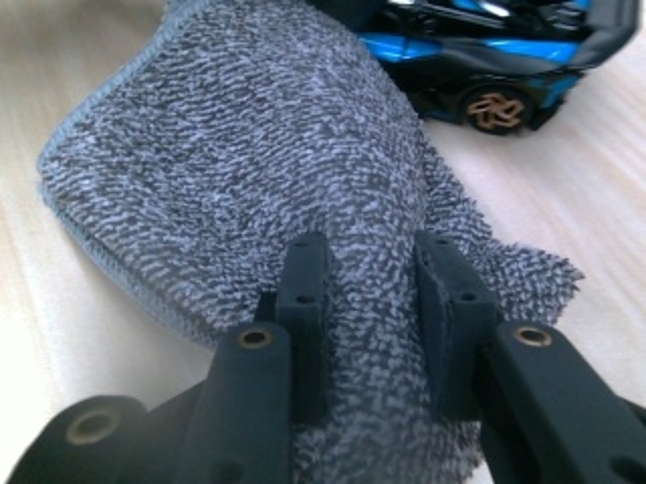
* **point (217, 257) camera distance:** 96 millimetres
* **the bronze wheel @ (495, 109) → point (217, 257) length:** 103 millimetres
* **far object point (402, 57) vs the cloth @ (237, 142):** point (402, 57)
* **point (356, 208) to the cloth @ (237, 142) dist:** 39 millimetres
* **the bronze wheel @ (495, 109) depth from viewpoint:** 141 millimetres
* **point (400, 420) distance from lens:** 72 millimetres
